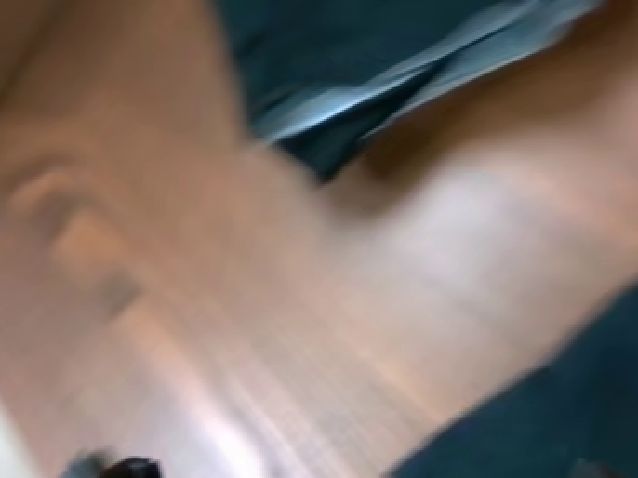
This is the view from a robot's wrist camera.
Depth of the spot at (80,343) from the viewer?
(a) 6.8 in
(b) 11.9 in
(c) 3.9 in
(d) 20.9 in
d
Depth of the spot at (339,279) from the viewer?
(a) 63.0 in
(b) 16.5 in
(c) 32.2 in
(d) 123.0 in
b
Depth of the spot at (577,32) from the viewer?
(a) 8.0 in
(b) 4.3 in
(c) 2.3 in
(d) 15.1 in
d
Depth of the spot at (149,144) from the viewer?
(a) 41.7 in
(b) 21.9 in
b
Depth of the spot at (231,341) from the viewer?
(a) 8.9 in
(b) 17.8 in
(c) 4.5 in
b
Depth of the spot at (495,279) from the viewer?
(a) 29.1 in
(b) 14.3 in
b
